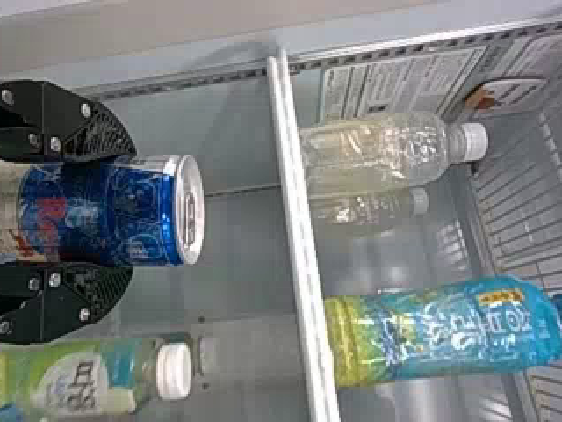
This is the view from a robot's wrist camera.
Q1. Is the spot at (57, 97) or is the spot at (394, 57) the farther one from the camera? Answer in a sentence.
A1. Of the spot at (57, 97) and the spot at (394, 57), the more distant from the viewpoint is the spot at (394, 57).

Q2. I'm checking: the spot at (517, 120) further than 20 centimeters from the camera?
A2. yes

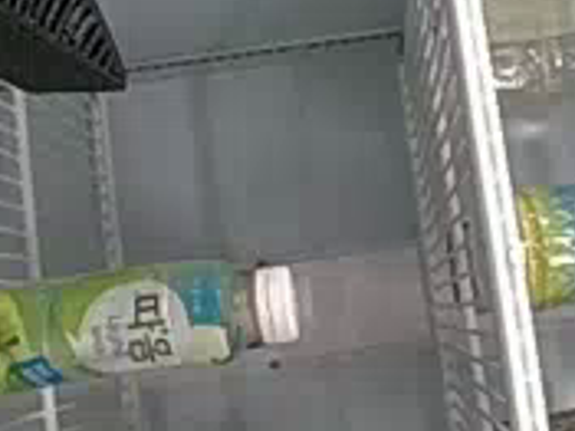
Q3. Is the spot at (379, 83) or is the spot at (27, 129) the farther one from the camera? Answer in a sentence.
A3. Of the spot at (379, 83) and the spot at (27, 129), the more distant from the viewpoint is the spot at (379, 83).

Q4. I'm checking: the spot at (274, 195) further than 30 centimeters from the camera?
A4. yes

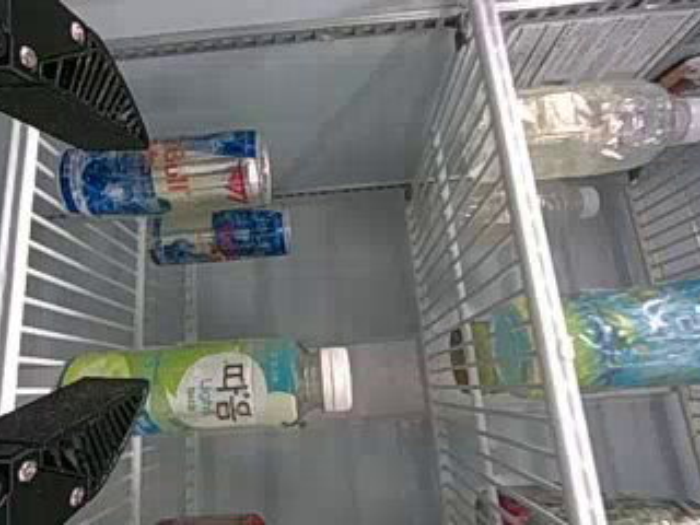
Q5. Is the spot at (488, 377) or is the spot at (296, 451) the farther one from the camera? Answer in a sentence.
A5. Of the spot at (488, 377) and the spot at (296, 451), the more distant from the viewpoint is the spot at (296, 451).

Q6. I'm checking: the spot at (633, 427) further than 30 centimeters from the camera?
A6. yes

